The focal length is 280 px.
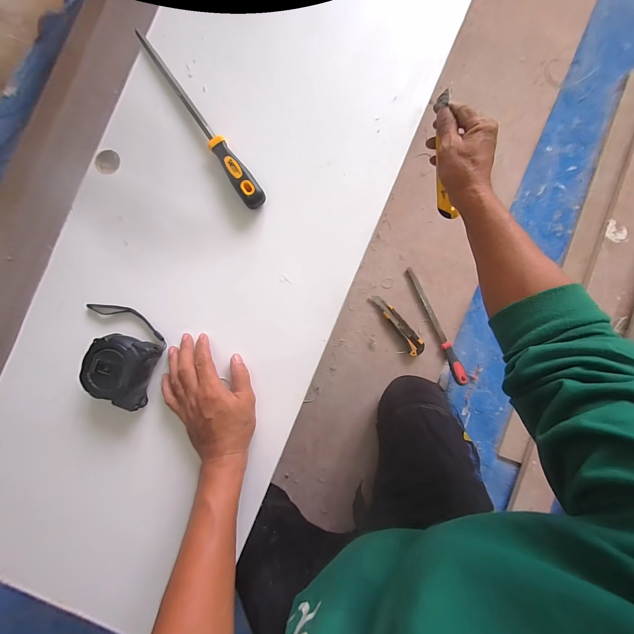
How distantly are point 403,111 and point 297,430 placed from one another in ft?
2.09

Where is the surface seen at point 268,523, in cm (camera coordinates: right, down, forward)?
(-9.0, 38.5, 52.8)

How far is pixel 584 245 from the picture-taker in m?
0.70

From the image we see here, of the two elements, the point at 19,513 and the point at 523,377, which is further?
the point at 19,513

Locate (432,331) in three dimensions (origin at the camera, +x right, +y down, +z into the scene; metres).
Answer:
(0.278, 0.035, 0.678)

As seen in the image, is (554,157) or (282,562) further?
(554,157)

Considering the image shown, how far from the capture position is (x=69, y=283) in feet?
1.27

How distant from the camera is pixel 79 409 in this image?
15.38 inches

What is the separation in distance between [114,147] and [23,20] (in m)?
0.87

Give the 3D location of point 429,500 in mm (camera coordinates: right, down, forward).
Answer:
(184, 298, 459)

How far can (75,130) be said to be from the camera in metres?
0.43

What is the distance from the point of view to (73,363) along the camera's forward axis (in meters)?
0.36

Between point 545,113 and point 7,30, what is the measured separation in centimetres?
144.0

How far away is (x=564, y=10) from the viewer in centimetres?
69.3

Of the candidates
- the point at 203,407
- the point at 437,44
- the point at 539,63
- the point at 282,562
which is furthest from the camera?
the point at 539,63

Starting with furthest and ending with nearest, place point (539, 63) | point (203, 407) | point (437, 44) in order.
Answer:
1. point (539, 63)
2. point (437, 44)
3. point (203, 407)

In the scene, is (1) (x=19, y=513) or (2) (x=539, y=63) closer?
(1) (x=19, y=513)

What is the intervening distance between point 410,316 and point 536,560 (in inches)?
20.96

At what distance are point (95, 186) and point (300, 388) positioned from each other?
0.41 meters

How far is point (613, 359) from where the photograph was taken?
0.23 m

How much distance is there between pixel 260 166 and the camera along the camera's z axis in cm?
38.4

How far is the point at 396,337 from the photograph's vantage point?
2.225 feet
